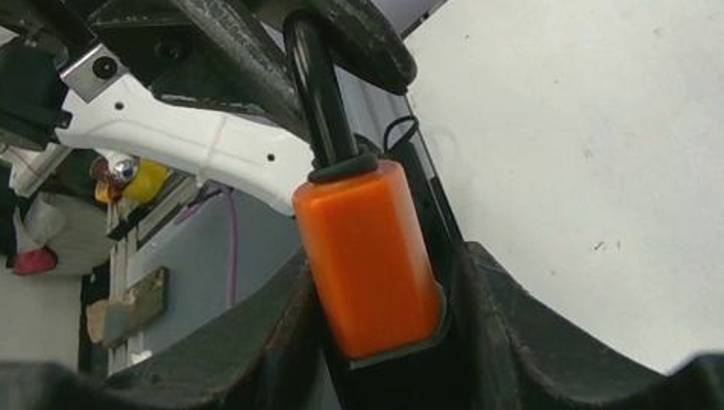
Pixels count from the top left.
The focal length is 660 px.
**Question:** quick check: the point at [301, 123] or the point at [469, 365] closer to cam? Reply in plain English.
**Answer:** Looking at the point at [301, 123] and the point at [469, 365], what sits nearer the lens is the point at [469, 365].

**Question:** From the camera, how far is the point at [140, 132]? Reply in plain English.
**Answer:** The depth of the point at [140, 132] is 0.506 m.

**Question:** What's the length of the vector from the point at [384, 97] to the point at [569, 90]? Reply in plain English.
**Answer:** The point at [384, 97] and the point at [569, 90] sit about 0.239 m from each other.

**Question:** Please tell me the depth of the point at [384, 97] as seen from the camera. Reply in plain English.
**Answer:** The z-distance from the camera to the point at [384, 97] is 0.758 m.

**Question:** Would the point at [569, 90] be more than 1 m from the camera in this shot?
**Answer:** no

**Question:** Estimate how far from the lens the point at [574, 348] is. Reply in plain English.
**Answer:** Measured from the camera, the point at [574, 348] is 0.082 m away.

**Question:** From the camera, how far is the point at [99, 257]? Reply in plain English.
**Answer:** From the lens, the point at [99, 257] is about 2.781 m away.

